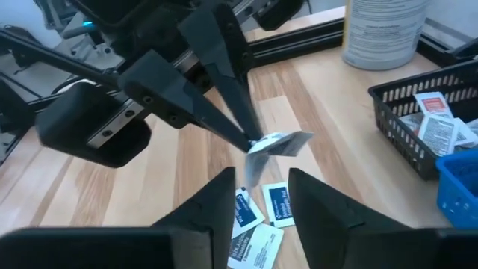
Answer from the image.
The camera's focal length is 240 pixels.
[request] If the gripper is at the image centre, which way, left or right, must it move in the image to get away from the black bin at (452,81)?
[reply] left
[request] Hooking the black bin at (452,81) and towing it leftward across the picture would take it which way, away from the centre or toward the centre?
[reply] toward the centre
